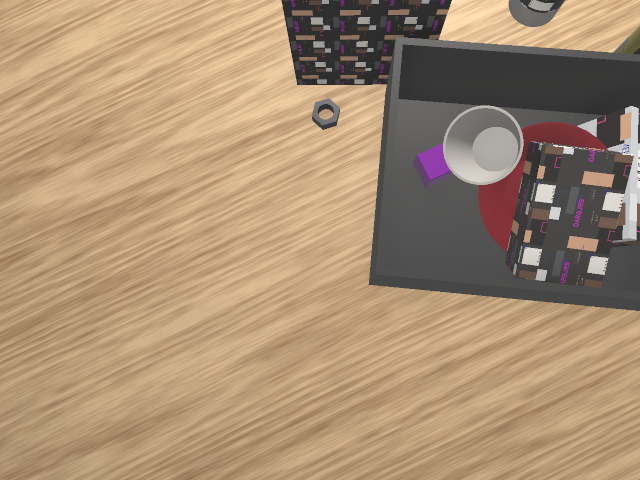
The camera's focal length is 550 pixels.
depth check: the nut located at (321, 107) beyond the box located at (567, 213)? (Y/N) -> Y
depth check: pixel (4, 171) beyond the cup located at (483, 145)? (Y/N) -> Y
I'd like the distance from the camera to the block located at (432, 166). No need to be exact. -> 31 inches
In this picture, how far from the camera is pixel (379, 37)? No need to be exact. -> 28 inches
Say the depth of pixel (465, 91). No need to be exact. -> 32 inches
Pixel (522, 97) — depth? No need to be exact. -> 32 inches
